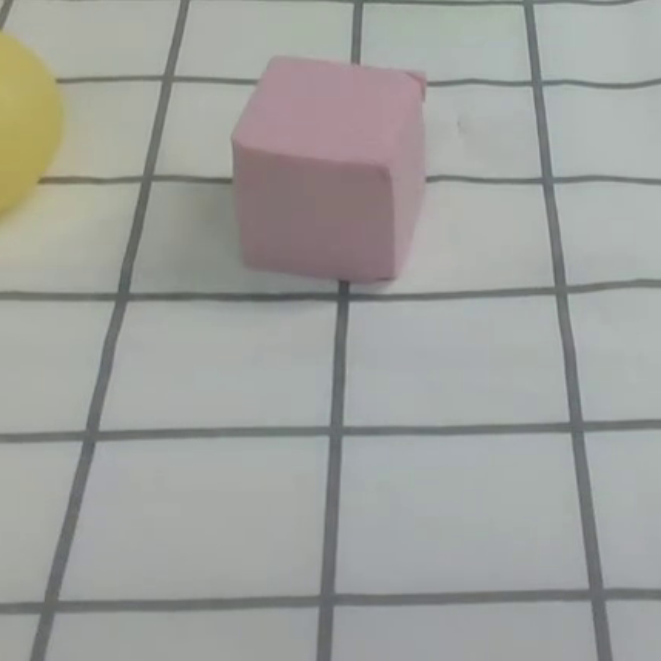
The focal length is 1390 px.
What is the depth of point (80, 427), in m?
0.28
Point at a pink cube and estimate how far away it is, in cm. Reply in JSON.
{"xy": [333, 120], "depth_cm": 29.2}
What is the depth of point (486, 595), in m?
0.25
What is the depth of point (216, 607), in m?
0.24
